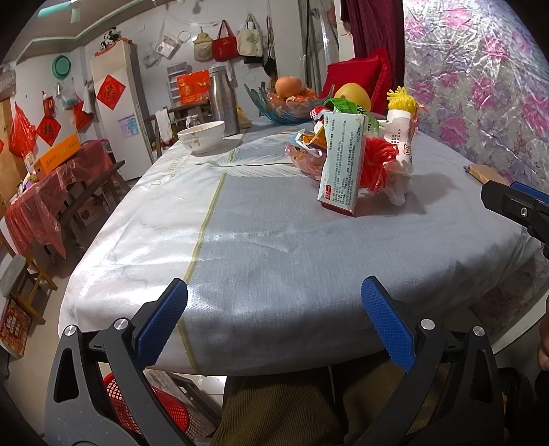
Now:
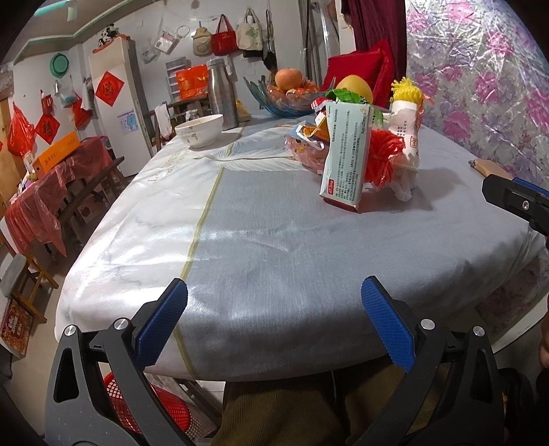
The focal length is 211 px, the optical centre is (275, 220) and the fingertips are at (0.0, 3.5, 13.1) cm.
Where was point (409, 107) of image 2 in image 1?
[403, 116]
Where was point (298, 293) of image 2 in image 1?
[296, 291]
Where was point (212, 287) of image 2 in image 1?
[216, 285]
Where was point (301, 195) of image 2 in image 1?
[300, 199]
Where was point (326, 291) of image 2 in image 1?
[323, 288]
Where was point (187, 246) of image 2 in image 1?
[191, 247]
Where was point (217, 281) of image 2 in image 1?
[221, 280]
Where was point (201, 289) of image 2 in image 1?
[205, 287]
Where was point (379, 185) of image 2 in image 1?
[374, 190]
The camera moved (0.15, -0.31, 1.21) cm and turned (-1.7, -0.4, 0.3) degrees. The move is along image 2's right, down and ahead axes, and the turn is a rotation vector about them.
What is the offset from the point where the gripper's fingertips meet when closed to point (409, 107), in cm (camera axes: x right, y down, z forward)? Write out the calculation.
In image 1: (403, 116)
Lens distortion: too large to triangulate
Estimated depth ≈ 17.8 cm
Right of the camera ≈ 15.1 cm
Down from the camera ≈ -12.6 cm
Offset = (right, down, depth) - fingertips = (15.1, -12.6, 17.8) - (0.0, 3.5, 13.1) = (15.1, -16.1, 4.7) cm
Between the fingers? no
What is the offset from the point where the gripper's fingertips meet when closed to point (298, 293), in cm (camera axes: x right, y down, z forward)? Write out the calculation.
In image 1: (296, 291)
Lens distortion: small
With the camera's turn undone = (296, 291) rotated by (1.7, 0.4, -0.3) degrees = (298, 284)
Shift in y = 284 - 293 = -9 px, too small to triangulate
Estimated depth ≈ 14.5 cm
Right of the camera ≈ 1.6 cm
Down from the camera ≈ 5.3 cm
Offset = (right, down, depth) - fingertips = (1.6, 5.3, 14.5) - (0.0, 3.5, 13.1) = (1.6, 1.8, 1.4) cm
Between the fingers? no
